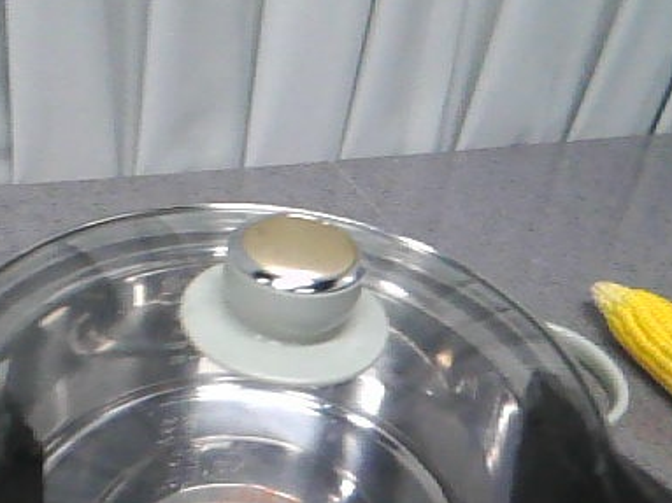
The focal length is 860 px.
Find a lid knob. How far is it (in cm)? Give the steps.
Location: (293, 267)
Endpoints: (225, 269), (360, 287)
Span in the image = sqrt((360 - 225)^2 + (287 - 269)^2) = 136 px
True span: about 4.3 cm
Depth = focal length * true span / span in the image = 860 * 4.3 / 136 = 27.2 cm
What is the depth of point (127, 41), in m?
0.636
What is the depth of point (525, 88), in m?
0.825
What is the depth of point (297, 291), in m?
0.258
